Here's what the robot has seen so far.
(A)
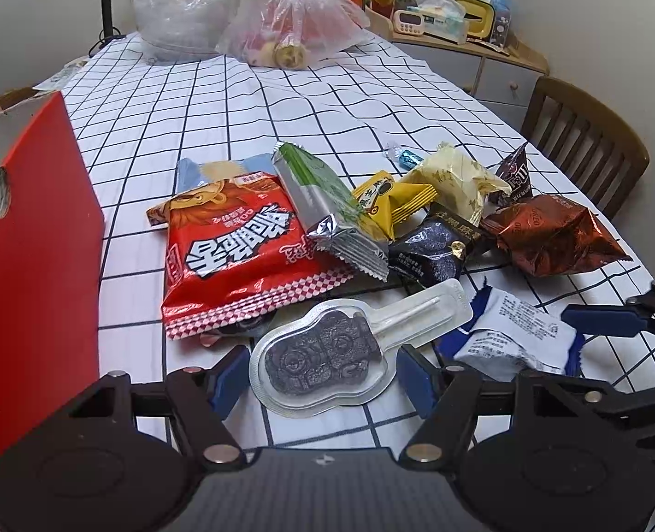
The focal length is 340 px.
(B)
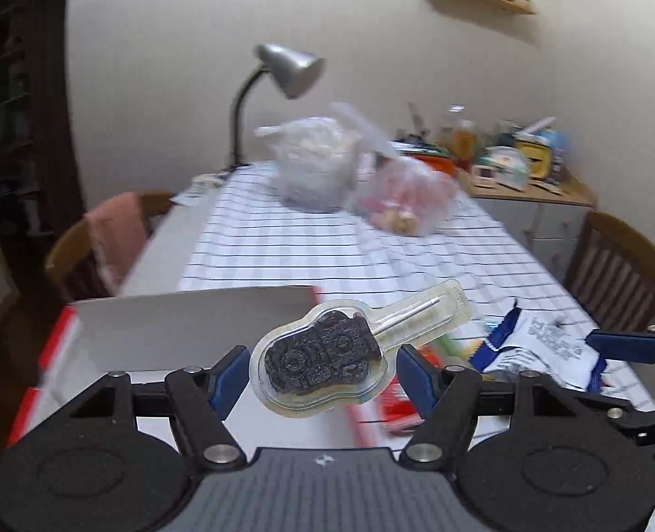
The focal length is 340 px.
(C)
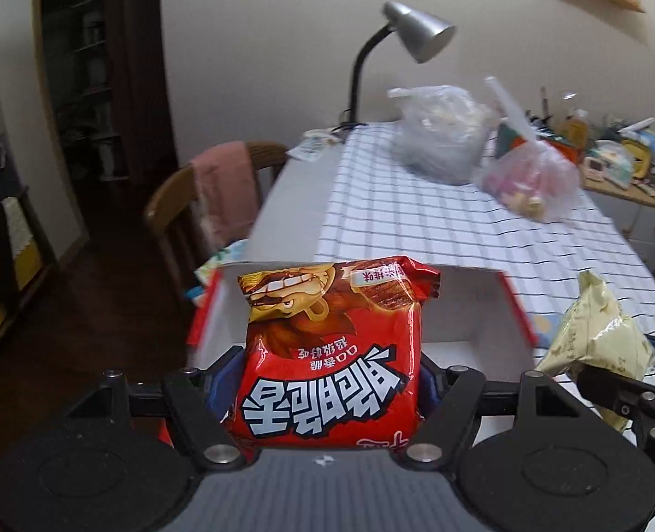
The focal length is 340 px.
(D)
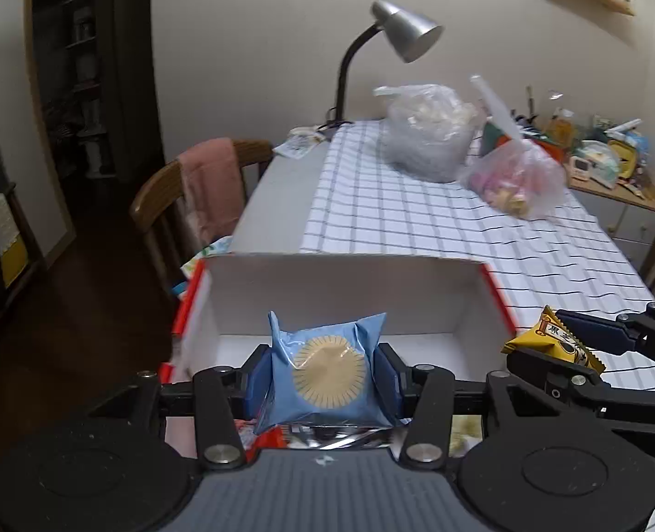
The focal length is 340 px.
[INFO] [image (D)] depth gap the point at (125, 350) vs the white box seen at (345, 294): 82 centimetres
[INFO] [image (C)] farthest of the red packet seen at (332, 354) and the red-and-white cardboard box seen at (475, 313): the red-and-white cardboard box
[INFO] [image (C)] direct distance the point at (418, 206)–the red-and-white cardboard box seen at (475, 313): 33 centimetres
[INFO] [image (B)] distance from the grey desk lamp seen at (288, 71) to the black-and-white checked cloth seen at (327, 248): 44 centimetres
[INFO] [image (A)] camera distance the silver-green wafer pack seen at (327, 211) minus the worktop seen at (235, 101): -20 centimetres
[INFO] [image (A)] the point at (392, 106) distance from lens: 40 centimetres
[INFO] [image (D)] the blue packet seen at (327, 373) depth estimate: 14 centimetres
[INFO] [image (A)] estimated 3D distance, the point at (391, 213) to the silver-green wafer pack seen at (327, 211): 6 centimetres
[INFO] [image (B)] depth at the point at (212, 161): 106 centimetres
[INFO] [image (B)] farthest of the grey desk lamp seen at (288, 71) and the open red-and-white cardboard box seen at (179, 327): the grey desk lamp
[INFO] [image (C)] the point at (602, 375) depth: 12 centimetres
